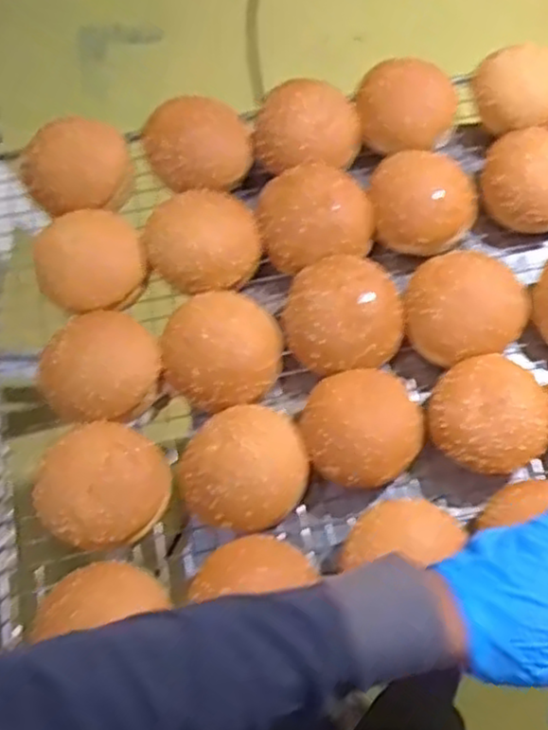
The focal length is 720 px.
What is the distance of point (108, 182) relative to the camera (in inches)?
27.38

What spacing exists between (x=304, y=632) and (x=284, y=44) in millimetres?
1851

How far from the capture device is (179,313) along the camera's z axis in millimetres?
610

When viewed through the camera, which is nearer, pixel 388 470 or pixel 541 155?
pixel 388 470

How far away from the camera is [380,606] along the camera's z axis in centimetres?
35.3

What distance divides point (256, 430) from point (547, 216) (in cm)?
33.3

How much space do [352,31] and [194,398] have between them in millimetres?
1678

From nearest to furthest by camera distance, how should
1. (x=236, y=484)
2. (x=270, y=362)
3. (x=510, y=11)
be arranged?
(x=236, y=484) < (x=270, y=362) < (x=510, y=11)

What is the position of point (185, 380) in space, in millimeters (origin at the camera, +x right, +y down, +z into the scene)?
(-68, 14, 593)

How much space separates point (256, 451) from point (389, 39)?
176.7cm

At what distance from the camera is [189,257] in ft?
2.062

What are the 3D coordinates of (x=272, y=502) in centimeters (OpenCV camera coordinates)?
(0.0, 10.5, 54.5)

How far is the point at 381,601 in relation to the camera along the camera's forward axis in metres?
0.353

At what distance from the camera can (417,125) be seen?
2.146 ft

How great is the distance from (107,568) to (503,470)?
30.5cm

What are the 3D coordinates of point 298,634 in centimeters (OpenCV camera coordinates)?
(1.3, 13.4, 35.0)

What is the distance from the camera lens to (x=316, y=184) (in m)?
0.630

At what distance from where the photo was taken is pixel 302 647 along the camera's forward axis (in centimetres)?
34.9

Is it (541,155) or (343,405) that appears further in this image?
(541,155)

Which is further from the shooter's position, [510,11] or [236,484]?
[510,11]

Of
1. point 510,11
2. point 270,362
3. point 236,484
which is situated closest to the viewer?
point 236,484

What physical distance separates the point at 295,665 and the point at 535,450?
278mm

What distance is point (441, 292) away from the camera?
590mm
